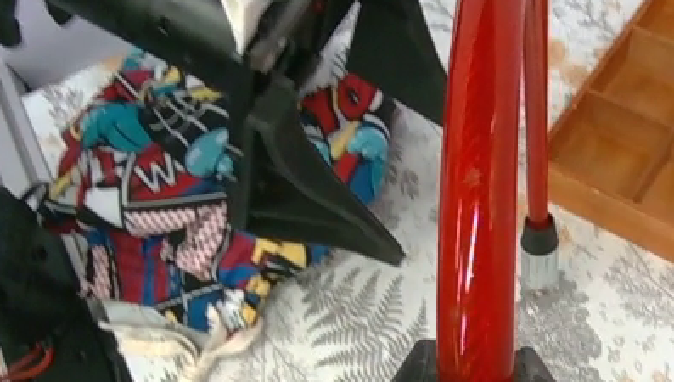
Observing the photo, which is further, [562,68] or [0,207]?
[562,68]

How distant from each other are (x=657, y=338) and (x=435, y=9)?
0.406 m

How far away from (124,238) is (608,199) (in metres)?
0.394

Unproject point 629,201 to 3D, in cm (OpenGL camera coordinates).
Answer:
(22.6, -0.6, -54.4)

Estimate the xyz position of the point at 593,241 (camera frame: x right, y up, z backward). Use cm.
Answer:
(21.2, -4.1, -58.3)

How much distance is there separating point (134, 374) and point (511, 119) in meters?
0.550

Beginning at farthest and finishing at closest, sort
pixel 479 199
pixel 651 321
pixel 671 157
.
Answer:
pixel 671 157
pixel 651 321
pixel 479 199

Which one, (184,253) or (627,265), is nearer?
(627,265)

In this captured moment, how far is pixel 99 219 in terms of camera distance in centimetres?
60.0

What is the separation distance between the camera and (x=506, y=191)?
0.111 metres

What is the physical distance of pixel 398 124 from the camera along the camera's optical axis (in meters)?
0.691

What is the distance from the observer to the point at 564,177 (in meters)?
0.571

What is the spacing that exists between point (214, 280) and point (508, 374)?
50.0 cm

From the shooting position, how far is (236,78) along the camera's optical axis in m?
0.329

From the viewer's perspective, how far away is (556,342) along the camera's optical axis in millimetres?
542

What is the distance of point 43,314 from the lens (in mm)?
610

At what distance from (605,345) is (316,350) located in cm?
22.7

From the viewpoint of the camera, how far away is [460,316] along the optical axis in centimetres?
10.9

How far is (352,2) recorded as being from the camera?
36.4 centimetres

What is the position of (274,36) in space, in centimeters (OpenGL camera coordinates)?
(-2.3, 6.1, -31.1)

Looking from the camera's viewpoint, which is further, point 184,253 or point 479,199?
point 184,253

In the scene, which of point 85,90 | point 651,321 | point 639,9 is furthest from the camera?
point 85,90

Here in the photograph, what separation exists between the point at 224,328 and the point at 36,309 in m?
0.140
